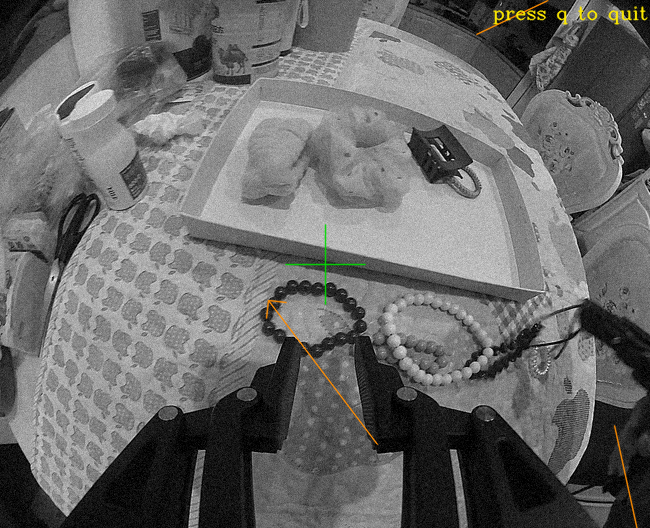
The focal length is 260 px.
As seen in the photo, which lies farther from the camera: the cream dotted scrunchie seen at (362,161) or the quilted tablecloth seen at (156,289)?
The cream dotted scrunchie
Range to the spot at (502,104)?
47.7 cm
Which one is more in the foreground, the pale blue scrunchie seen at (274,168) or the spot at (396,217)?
The pale blue scrunchie seen at (274,168)
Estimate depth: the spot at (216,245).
19.2 cm
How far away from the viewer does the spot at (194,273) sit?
17.9 cm
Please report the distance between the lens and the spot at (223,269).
18.6 cm
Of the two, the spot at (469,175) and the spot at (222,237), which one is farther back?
The spot at (469,175)
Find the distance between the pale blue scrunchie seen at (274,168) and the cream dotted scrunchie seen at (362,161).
7.5 cm
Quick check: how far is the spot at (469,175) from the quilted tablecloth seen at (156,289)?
35.3 cm
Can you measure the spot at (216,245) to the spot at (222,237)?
1.4 cm
